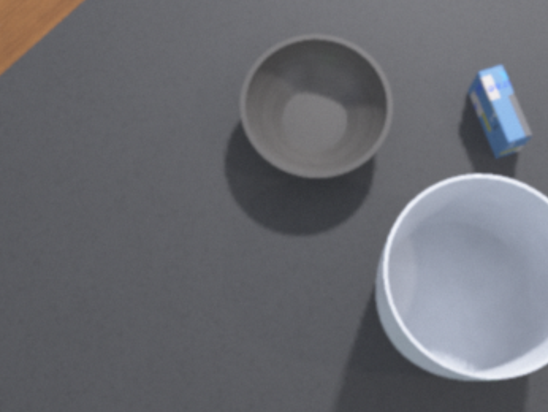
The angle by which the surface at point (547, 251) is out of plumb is 3 degrees.
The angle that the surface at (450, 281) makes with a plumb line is 90 degrees.
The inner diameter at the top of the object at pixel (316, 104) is 9.9 cm.
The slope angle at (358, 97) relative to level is 43 degrees.
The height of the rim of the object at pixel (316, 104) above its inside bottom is 3.2 cm.
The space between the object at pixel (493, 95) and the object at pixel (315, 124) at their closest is 6.3 cm.
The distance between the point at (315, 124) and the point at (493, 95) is 12.7 cm.
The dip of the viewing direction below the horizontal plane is 76 degrees.
